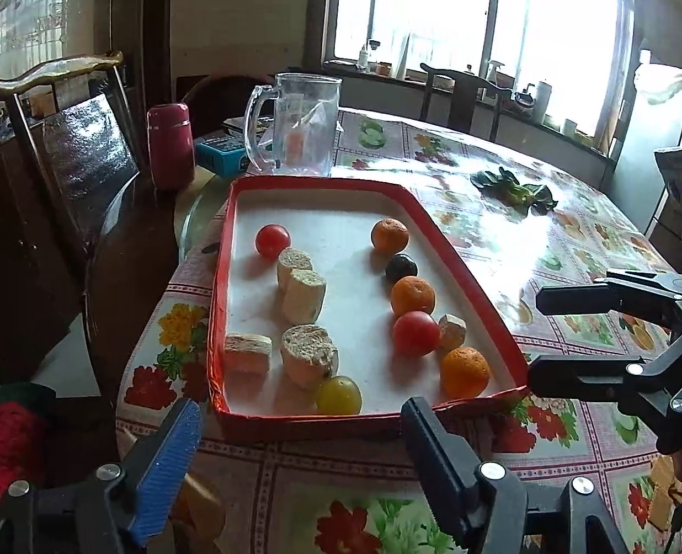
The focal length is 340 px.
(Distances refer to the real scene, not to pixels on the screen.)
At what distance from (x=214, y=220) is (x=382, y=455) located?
289 mm

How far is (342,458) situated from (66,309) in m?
1.330

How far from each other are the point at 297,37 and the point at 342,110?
1.267 metres

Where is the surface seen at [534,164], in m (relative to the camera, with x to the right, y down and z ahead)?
(0.456, -0.270, 0.671)

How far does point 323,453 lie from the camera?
172 mm

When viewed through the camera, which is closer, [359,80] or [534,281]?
[534,281]

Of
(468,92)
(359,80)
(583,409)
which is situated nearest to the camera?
(583,409)

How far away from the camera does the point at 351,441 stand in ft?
0.594

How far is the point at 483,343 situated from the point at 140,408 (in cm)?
25.6

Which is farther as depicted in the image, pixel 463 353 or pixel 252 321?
pixel 252 321

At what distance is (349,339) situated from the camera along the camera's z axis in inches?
9.51

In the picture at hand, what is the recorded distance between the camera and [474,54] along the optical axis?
149.7cm

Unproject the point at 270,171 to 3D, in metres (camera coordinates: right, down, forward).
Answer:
(-0.086, -0.133, 0.407)

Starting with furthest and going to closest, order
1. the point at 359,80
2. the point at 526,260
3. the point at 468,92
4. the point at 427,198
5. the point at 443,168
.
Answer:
1. the point at 359,80
2. the point at 468,92
3. the point at 443,168
4. the point at 427,198
5. the point at 526,260

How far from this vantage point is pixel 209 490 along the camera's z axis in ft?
0.504

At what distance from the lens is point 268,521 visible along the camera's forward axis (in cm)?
14.4

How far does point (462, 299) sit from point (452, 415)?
12.7 centimetres

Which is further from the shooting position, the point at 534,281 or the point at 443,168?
the point at 443,168

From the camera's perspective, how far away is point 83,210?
0.533m

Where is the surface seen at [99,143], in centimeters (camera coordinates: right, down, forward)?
(-48.5, -29.7, 53.6)

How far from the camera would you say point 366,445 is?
0.591ft

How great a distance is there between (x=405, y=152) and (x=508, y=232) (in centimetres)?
23.3

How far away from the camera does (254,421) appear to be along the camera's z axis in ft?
0.491
